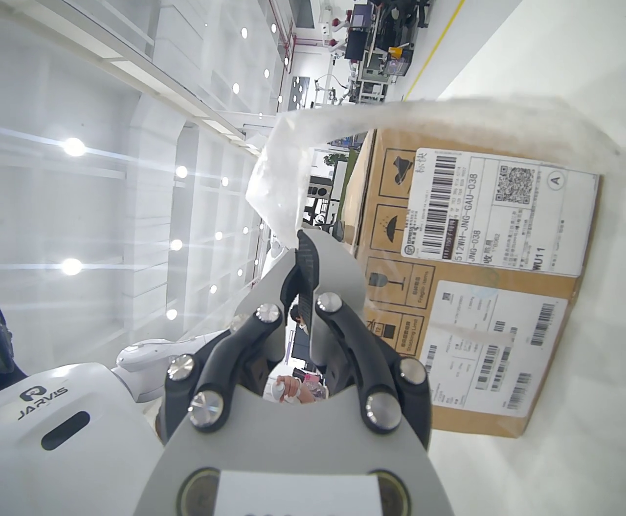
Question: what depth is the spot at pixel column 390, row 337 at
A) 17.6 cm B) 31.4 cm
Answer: A

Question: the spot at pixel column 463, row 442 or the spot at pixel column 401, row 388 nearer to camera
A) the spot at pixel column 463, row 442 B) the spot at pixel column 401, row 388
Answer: B

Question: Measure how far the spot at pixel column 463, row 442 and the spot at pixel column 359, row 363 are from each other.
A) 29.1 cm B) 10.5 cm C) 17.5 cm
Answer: A

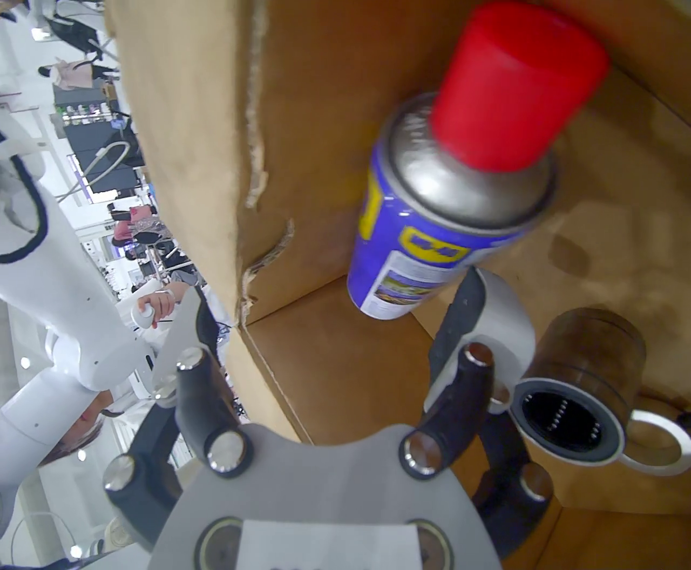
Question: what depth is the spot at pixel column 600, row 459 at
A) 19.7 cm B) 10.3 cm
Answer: B

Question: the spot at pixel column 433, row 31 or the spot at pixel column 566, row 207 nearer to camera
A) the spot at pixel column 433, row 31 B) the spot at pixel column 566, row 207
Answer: A

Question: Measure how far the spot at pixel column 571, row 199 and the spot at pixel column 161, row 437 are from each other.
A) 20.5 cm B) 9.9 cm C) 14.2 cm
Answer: A

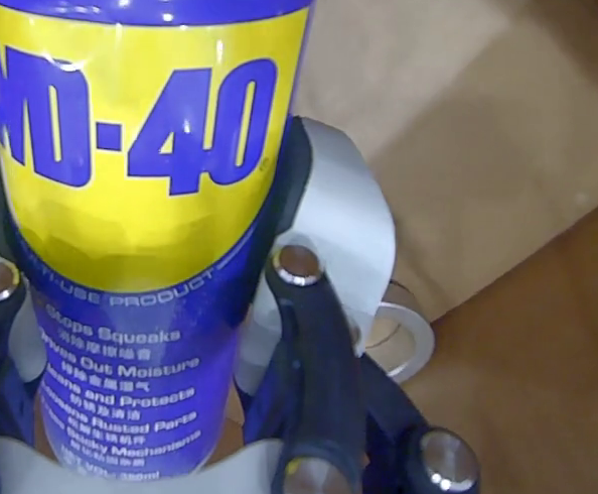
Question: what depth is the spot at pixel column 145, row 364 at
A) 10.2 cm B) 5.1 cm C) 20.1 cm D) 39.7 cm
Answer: A

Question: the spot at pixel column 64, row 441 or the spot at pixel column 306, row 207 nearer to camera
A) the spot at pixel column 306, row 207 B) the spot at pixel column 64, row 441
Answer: A

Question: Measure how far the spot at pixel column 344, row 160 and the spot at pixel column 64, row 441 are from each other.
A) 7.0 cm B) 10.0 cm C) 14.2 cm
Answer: B

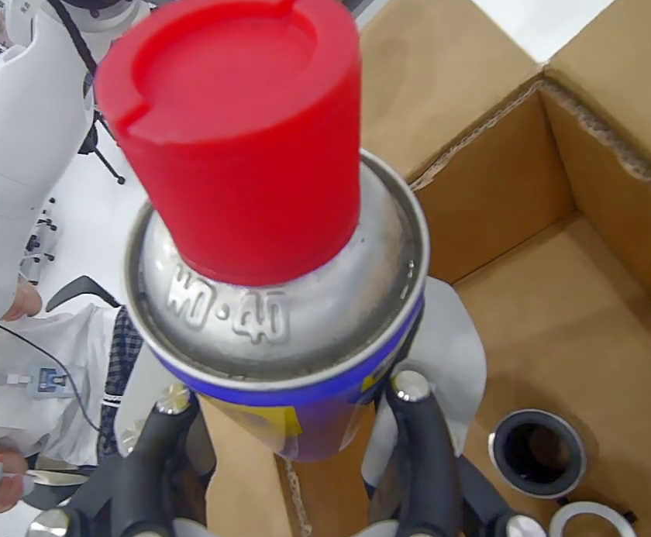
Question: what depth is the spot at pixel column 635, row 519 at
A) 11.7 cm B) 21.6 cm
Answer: B

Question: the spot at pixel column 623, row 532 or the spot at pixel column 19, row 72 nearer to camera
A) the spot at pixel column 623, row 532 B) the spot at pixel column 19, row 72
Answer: A

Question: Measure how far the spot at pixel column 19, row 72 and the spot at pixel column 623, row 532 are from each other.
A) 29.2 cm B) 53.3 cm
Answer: B

